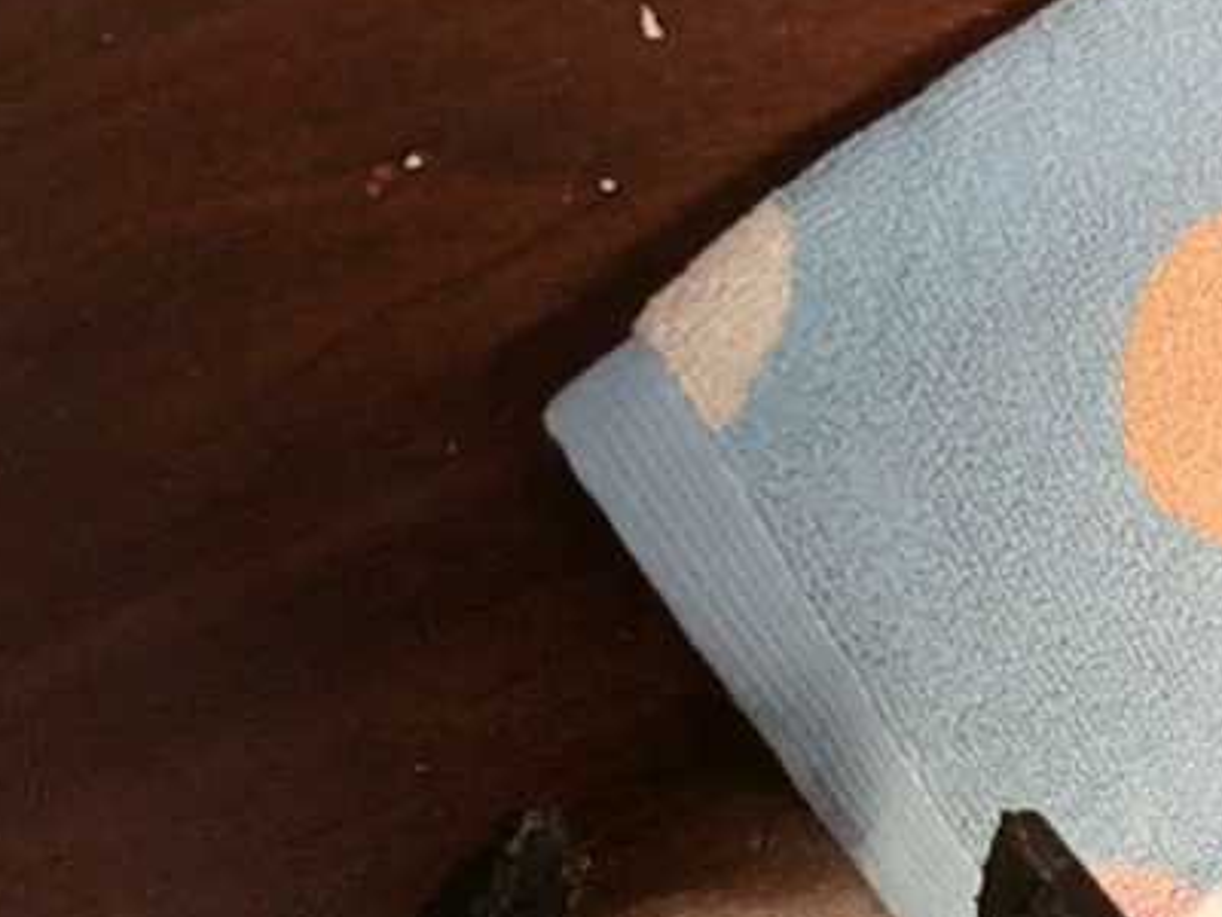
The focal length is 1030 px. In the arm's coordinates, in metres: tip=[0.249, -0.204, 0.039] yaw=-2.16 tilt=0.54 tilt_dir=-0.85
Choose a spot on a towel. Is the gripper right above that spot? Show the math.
Towel: at (1122, 453)
Spot straight below the gripper: (732, 773)
Gap right in the image: about 0.050 m
Gap up in the image: about 0.041 m
Image right, in the arm's axes = (cos(yaw), sin(yaw)) = (cos(-2.16), sin(-2.16)) = (-0.556, -0.831)
Image up, in the arm's axes = (-sin(yaw), cos(yaw)) = (0.831, -0.556)
Move = gap right * image right + gap up * image up = 0.050 * (-0.556, -0.831) + 0.041 * (0.831, -0.556) = (0.006, -0.064) m
New position = tip + move = (0.249, -0.204) + (0.006, -0.064) = (0.255, -0.268) m
Distance to move = sqrt(0.006^2 + (-0.064)^2) = 0.064 m
Lined up (within 0.02 m)? 0.064 >= 0.02, so no
